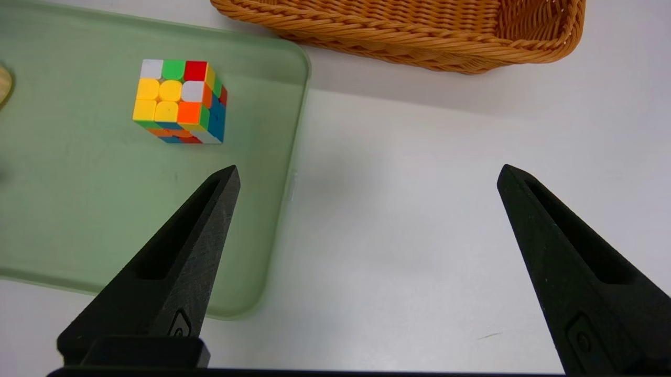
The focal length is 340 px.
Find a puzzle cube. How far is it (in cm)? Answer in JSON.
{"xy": [182, 95], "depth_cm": 27.6}
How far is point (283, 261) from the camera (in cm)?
30.8
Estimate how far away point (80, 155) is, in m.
0.33
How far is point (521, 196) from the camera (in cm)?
10.4
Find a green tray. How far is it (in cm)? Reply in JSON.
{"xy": [96, 181], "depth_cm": 32.0}
